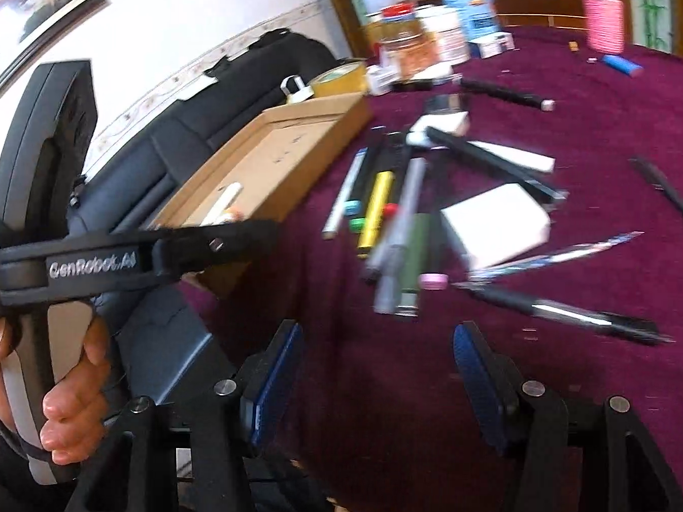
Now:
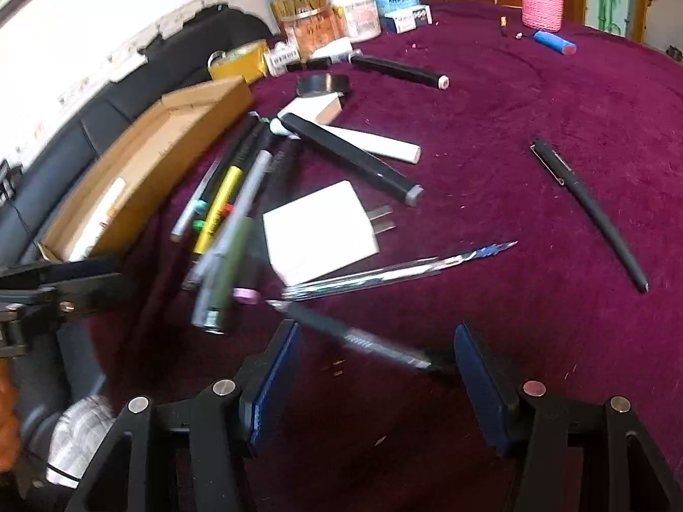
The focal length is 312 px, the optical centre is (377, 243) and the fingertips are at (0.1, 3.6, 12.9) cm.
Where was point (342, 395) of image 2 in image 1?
[533, 356]
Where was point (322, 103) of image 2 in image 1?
[456, 119]
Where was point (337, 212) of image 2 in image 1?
[512, 208]
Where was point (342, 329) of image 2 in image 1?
[534, 300]
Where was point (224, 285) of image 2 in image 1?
[415, 271]
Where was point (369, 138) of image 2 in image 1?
[507, 150]
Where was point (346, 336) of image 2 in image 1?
[535, 307]
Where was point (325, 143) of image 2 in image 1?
[474, 153]
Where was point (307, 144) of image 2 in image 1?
[453, 154]
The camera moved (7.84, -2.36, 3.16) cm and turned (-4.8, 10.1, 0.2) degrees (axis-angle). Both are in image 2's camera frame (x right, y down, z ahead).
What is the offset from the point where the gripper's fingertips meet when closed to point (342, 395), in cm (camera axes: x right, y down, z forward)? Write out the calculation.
Same point in image 1: (533, 356)
Lens distortion: too large to triangulate
Depth by eye ≈ 13.6 cm
Right of the camera ≈ -1.7 cm
Down from the camera ≈ 7.3 cm
Offset = (right, down, depth) − fingertips = (-1.7, 7.3, 13.6) − (0.1, 3.6, 12.9) = (-1.8, 3.7, 0.7) cm
Between the fingers? no
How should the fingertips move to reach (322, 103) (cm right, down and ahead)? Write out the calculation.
Same point in image 1: (456, 119)
Lens distortion: too large to triangulate
Depth by eye ≈ 27.0 cm
Right of the camera ≈ -5.2 cm
Down from the camera ≈ -13.3 cm
Offset = (right, down, depth) − fingertips = (-5.2, -13.3, 27.0) − (0.1, 3.6, 12.9) = (-5.3, -16.9, 14.1) cm
Between the fingers? no
